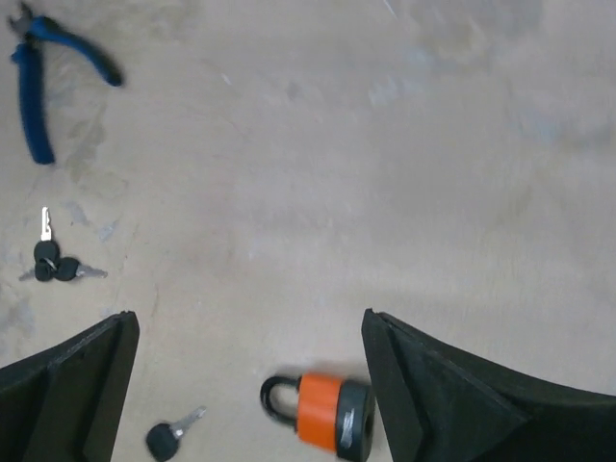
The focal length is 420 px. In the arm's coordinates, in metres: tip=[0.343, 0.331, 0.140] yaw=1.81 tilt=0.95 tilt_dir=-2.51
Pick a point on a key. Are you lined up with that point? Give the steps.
Key: pixel (70, 269)
Where the gripper would land if lowered vertically: (347, 285)
Error right in the picture ≈ -0.240 m
Error up in the picture ≈ 0.005 m
Picture right, in the arm's axes = (cos(yaw), sin(yaw)) = (cos(1.81), sin(1.81)) = (-0.237, 0.972)
Picture up, in the arm's axes = (-sin(yaw), cos(yaw)) = (-0.972, -0.237)
Move = error right * picture right + error up * picture up = -0.240 * (-0.237, 0.972) + 0.005 * (-0.972, -0.237) = (0.052, -0.234) m
Target = tip + move = (0.343, 0.331) + (0.052, -0.234) = (0.395, 0.097) m
Distance to move = sqrt(0.052^2 + (-0.234)^2) = 0.240 m
Lined up (within 0.02 m)? 0.240 >= 0.02, so no
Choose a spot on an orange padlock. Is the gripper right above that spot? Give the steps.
Orange padlock: pixel (331, 423)
Where the gripper would land if lowered vertically: (347, 285)
Error right in the picture ≈ -0.004 m
Error up in the picture ≈ -0.078 m
Picture right, in the arm's axes = (cos(yaw), sin(yaw)) = (cos(1.81), sin(1.81)) = (-0.237, 0.972)
Picture up, in the arm's axes = (-sin(yaw), cos(yaw)) = (-0.972, -0.237)
Move = error right * picture right + error up * picture up = -0.004 * (-0.237, 0.972) + (-0.078) * (-0.972, -0.237) = (0.077, 0.015) m
Target = tip + move = (0.343, 0.331) + (0.077, 0.015) = (0.420, 0.346) m
Distance to move = sqrt(0.077^2 + 0.015^2) = 0.078 m
Lined up (within 0.02 m)? 0.078 >= 0.02, so no
